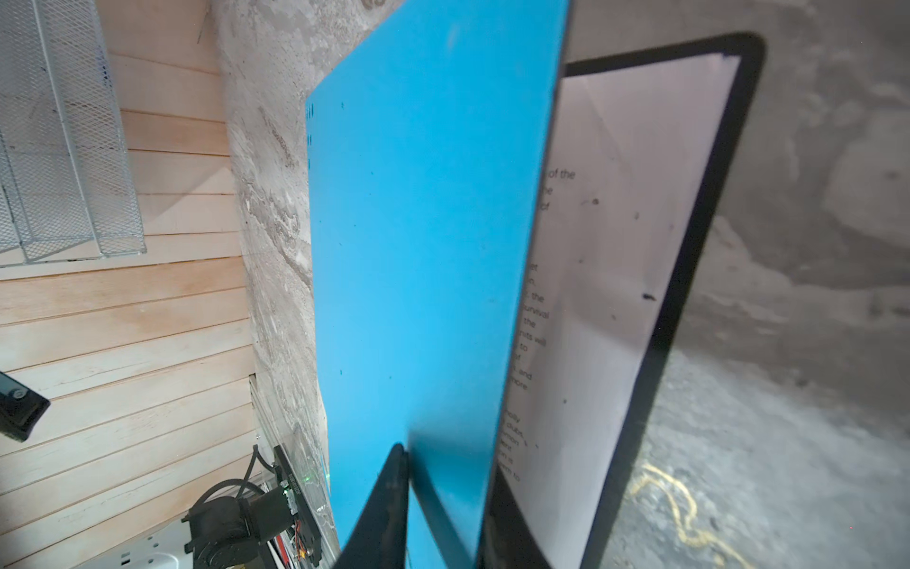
[request] Should the TCP slide left or right to align with the page @ (636, 117)? Reply in plain English.
[reply] Right, I think.
[request] How much up or down, in end-effector terms, separates the jaws' aim from the page @ (636, 117) (centimeters)? Reply in plain English.
[reply] Go 8.5 cm up.
[request] How much farther forward along the tool axis is the page @ (636, 117) than the fingertips (centimeters)? Reply in plain English.
[reply] 4.4 cm forward.
